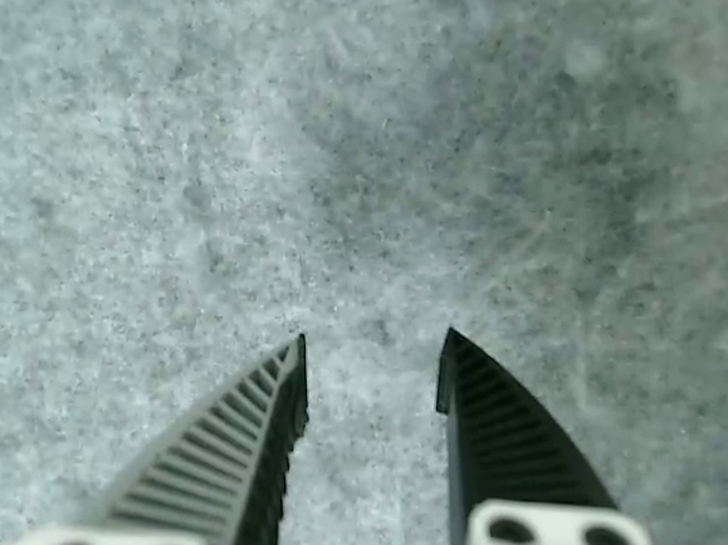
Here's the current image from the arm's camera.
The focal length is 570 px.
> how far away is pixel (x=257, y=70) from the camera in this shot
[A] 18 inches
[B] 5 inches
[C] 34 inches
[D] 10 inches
B
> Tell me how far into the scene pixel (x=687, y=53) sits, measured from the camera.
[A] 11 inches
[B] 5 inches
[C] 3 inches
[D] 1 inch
B
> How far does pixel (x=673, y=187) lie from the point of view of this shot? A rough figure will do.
6 inches
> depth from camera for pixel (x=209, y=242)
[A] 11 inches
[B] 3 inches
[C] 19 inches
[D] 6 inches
D
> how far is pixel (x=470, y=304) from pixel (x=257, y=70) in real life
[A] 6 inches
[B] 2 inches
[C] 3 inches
C
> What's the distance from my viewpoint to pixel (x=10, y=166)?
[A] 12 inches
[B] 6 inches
B
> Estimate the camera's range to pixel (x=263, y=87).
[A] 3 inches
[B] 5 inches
B
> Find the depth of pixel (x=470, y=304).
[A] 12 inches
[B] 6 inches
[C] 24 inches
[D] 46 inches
B
